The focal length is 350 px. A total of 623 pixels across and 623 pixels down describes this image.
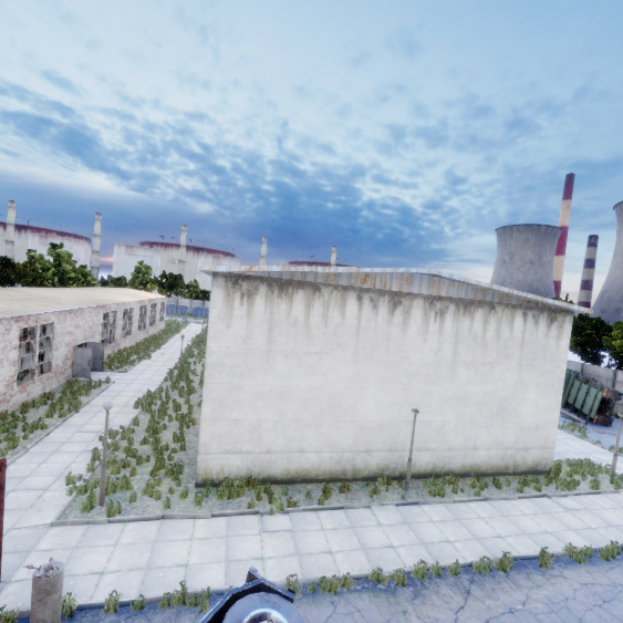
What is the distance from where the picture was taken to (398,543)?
1088cm

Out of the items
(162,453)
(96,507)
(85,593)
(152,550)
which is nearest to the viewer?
(85,593)

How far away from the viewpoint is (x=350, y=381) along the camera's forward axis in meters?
14.1

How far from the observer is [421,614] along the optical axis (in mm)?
8403

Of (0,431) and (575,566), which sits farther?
(0,431)

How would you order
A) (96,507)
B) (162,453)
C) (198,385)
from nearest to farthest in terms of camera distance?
(96,507)
(162,453)
(198,385)

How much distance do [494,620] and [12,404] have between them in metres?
22.6

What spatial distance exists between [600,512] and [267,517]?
1319 cm

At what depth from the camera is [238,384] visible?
13.2 m

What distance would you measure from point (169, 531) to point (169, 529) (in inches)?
4.1

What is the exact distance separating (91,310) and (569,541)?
3161 centimetres

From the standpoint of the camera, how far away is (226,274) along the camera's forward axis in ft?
42.4

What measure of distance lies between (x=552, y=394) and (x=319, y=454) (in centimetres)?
1155

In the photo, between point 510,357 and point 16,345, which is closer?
point 510,357

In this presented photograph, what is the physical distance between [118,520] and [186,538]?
2253 millimetres

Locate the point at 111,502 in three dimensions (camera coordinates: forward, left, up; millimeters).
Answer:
(11554, 6403, -6176)

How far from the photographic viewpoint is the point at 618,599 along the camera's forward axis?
9.25m

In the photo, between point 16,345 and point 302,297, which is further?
point 16,345

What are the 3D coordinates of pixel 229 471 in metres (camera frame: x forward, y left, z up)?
(13.38, 3.05, -6.08)

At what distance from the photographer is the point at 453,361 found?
15.1 metres

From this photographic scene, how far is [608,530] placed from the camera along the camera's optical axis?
487 inches

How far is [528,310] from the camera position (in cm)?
1572

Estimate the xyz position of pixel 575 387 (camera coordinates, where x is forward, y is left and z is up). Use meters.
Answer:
(28.55, -22.17, -6.44)
